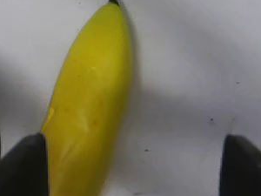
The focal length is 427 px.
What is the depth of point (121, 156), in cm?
21.0
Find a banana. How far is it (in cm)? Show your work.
Location: (92, 93)
Edge pixels: (41, 129), (114, 149)
Span in pixels = √((114 − 41)² + (149 − 129)²) = 76 px
True span ≈ 3.5 cm
Distance = focal length × true span / span in pixels = 427 × 3.5 / 76 = 19.7 cm
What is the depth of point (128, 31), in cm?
20.8
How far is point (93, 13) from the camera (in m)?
0.216
